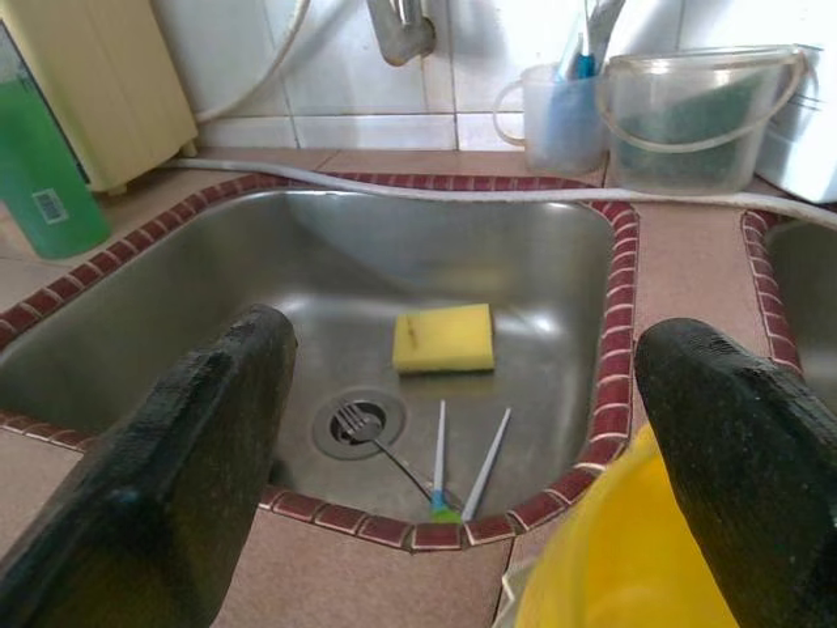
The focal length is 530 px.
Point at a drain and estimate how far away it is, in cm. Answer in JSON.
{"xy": [379, 404], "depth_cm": 48.9}
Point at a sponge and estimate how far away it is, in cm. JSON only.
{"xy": [449, 339], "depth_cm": 50.3}
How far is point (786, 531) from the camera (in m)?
0.063
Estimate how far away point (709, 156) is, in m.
0.354
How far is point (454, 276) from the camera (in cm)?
52.2
